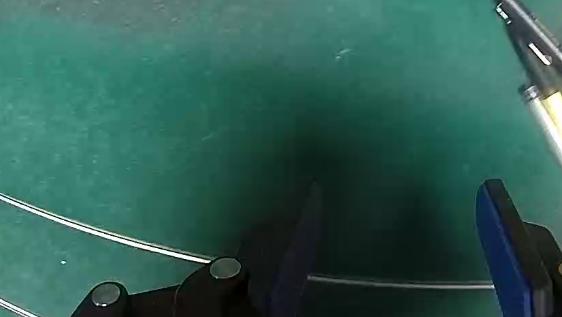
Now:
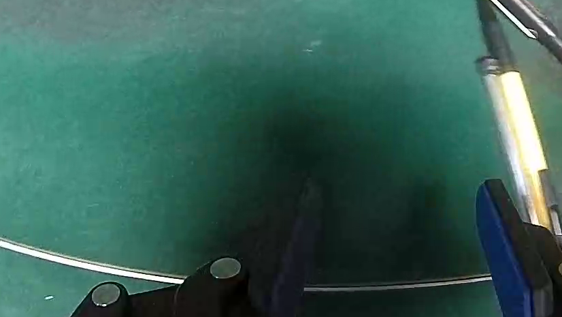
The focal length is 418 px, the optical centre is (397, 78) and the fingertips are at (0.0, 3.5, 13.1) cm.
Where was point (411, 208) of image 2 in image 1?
[415, 213]
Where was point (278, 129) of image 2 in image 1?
[294, 130]
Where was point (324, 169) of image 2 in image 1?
[332, 172]
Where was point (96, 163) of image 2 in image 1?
[119, 142]
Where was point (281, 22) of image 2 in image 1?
[310, 28]
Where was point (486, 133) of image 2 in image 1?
[494, 149]
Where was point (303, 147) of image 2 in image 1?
[316, 149]
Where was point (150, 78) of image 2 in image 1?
[177, 67]
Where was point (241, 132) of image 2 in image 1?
[258, 129]
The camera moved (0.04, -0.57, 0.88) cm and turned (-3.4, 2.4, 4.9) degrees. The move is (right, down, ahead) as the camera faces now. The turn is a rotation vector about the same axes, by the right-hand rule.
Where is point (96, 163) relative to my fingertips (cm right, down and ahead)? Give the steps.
In image 1: (119, 142)
Lens distortion: too large to triangulate
Depth by eye ~ 12.7 cm
Right of the camera ~ -11.4 cm
Down from the camera ~ 3.2 cm
From the fingertips = (right, down, depth) - fingertips = (-11.4, 3.2, 12.7) - (0.0, 3.5, 13.1) = (-11.4, -0.3, -0.4) cm
Between the fingers? no
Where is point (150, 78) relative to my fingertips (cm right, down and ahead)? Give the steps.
In image 1: (177, 67)
Lens distortion: too large to triangulate
Depth by eye ~ 14.7 cm
Right of the camera ~ -9.9 cm
Down from the camera ~ 0.0 cm
From the fingertips = (right, down, depth) - fingertips = (-9.9, 0.0, 14.7) - (0.0, 3.5, 13.1) = (-9.9, -3.5, 1.6) cm
Between the fingers? no
